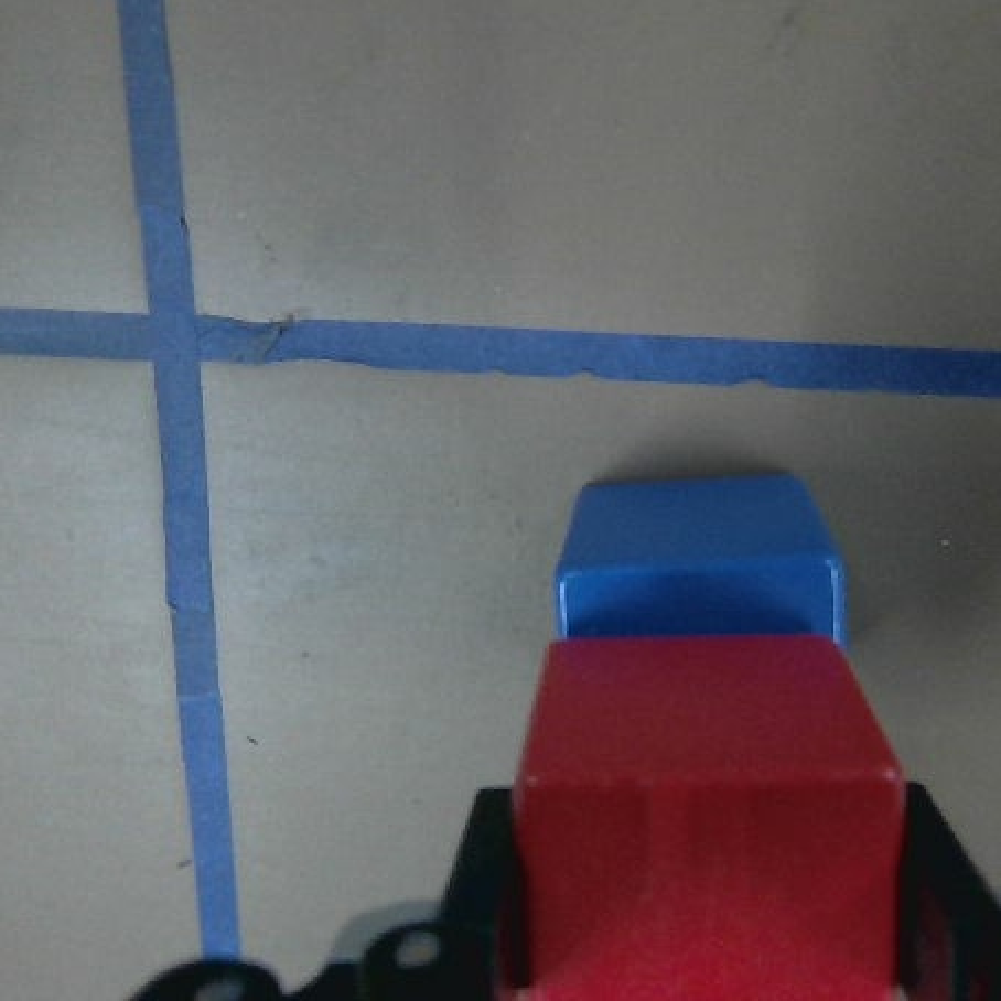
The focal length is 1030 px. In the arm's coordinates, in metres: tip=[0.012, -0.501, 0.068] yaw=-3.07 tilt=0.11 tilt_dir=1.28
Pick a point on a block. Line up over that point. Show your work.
Block: at (669, 558)
Going straight down, the gripper lands at: (697, 841)
Gap right in the picture: about -0.003 m
Gap up in the picture: about 0.038 m
Picture right, in the arm's axes = (cos(yaw), sin(yaw)) = (cos(-3.07), sin(-3.07)) = (-0.997, -0.072)
Picture up, in the arm's axes = (-sin(yaw), cos(yaw)) = (0.072, -0.997)
Move = gap right * picture right + gap up * picture up = -0.003 * (-0.997, -0.072) + 0.038 * (0.072, -0.997) = (0.006, -0.038) m
Target = tip + move = (0.012, -0.501) + (0.006, -0.038) = (0.018, -0.539) m
Length of the move = sqrt(0.006^2 + (-0.038)^2) = 0.038 m
Lined up before moving (within 0.02 m)? 0.038 >= 0.02, so no
